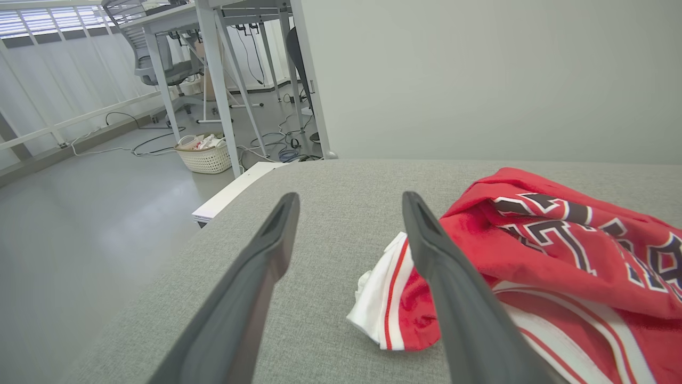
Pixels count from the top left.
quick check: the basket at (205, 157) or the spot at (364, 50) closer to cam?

I'd say the spot at (364, 50).

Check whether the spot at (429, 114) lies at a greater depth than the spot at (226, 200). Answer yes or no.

no

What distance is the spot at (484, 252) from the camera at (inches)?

I'd say 7.2 inches.

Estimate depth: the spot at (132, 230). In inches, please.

41.6 inches.

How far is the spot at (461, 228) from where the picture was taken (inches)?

That's 8.5 inches.

